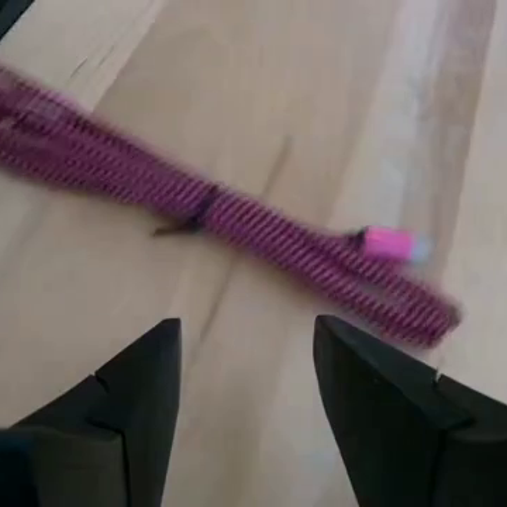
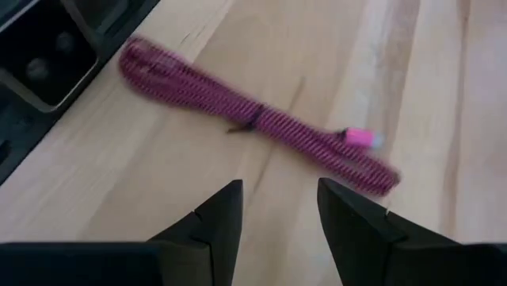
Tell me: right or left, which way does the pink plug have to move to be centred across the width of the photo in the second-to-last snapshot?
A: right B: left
B
